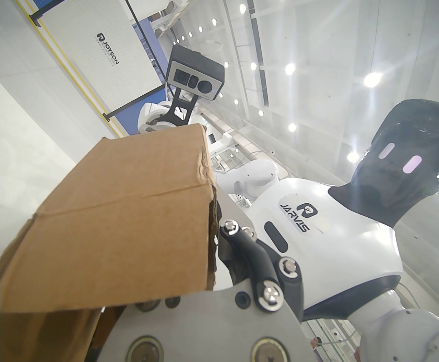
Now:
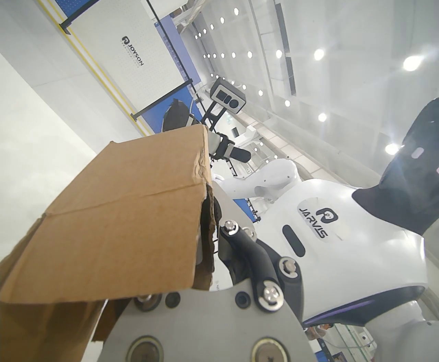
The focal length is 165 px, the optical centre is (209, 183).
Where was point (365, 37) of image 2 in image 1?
[331, 55]
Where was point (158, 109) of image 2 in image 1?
[133, 110]
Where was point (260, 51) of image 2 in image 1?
[236, 62]
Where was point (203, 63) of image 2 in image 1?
hidden
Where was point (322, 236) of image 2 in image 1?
[304, 230]
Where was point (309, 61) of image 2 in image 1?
[280, 74]
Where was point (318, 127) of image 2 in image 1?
[288, 136]
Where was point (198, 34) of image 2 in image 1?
[176, 40]
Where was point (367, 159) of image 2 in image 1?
[331, 166]
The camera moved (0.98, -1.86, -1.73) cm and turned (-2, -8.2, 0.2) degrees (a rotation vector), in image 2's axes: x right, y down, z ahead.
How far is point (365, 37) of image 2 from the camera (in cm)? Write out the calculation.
Match in image 1: (331, 55)
Lens distortion: too large to triangulate
Depth by eye ≈ 276.4 cm
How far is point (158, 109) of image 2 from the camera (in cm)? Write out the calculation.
Match in image 1: (133, 110)
Lens distortion: small
With the camera's turn undone = (133, 110) rotated by (2, 8.2, -0.2) degrees = (159, 107)
Parallax in y = 107 - 109 = -2 px, too small to triangulate
Depth by eye ≈ 275.4 cm
